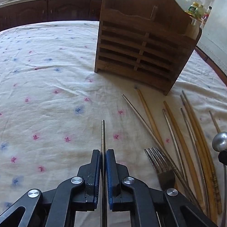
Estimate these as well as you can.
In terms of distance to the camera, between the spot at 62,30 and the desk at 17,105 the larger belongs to the spot at 62,30.
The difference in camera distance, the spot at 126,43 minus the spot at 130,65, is -2.9 centimeters.
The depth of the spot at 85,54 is 27.3 centimeters.
